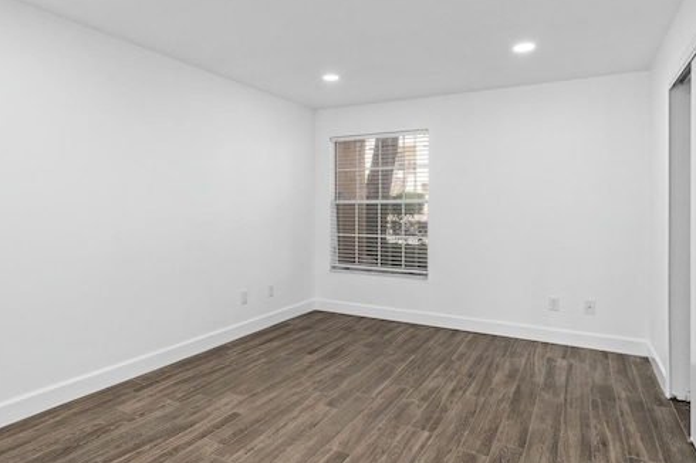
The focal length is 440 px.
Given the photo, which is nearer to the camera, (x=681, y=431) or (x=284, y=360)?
(x=681, y=431)

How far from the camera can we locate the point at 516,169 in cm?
446

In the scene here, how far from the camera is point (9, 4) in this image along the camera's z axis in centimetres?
253

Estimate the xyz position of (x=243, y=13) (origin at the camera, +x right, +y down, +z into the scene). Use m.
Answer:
(-0.67, -1.40, 2.74)

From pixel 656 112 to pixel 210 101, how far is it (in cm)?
376

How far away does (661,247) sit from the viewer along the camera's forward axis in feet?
10.8

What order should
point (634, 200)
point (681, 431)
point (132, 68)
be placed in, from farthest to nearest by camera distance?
1. point (634, 200)
2. point (132, 68)
3. point (681, 431)

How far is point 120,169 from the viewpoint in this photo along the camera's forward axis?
3.23 m

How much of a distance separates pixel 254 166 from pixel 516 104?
2.75 meters

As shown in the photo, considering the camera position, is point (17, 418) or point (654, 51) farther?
point (654, 51)

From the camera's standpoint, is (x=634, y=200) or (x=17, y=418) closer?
(x=17, y=418)

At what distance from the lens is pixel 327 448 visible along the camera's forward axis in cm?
244

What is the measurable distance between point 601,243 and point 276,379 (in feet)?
10.4

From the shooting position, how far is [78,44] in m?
2.91

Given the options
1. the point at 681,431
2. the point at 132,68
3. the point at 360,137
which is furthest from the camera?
the point at 360,137

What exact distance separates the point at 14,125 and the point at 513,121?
4.16 meters

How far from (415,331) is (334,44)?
9.77 ft

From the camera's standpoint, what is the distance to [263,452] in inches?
93.7

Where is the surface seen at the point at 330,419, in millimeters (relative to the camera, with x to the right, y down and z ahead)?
(-112, 1157, 2760)

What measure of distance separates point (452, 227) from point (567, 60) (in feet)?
6.35

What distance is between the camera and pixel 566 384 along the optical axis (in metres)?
3.34

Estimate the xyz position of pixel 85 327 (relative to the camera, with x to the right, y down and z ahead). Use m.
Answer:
(-1.82, 0.66, 3.04)

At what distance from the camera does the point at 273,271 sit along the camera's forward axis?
192 inches
